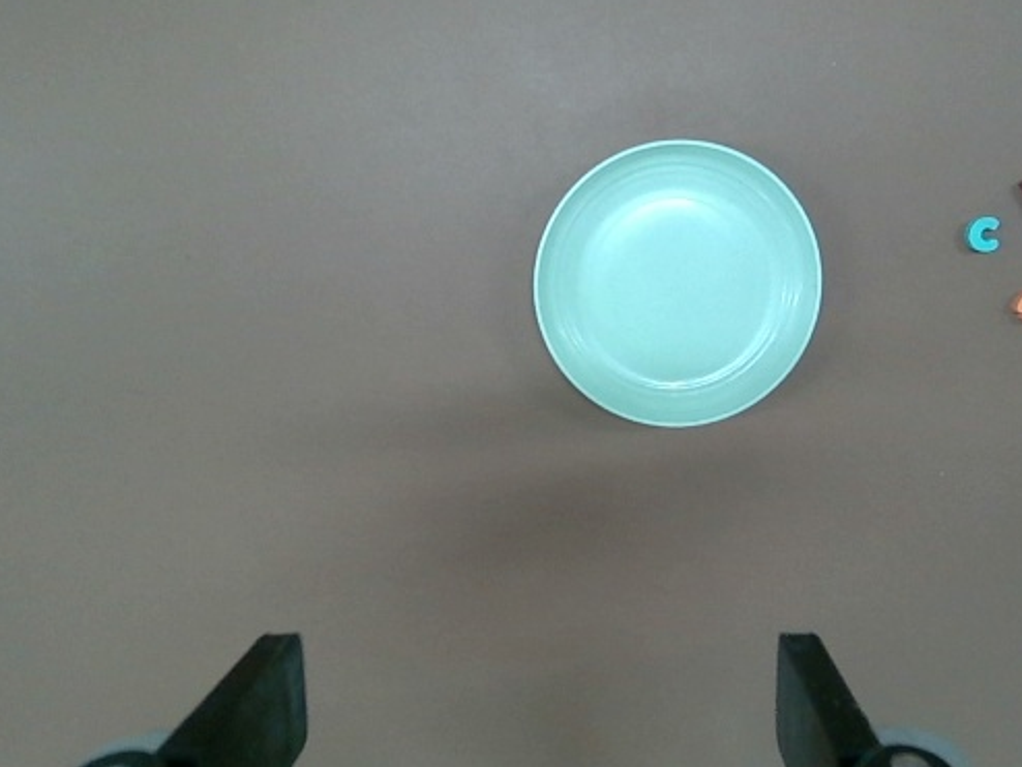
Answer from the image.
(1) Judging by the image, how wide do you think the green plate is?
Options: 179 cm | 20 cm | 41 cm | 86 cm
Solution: 20 cm
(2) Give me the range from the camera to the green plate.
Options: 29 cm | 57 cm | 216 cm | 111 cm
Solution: 57 cm
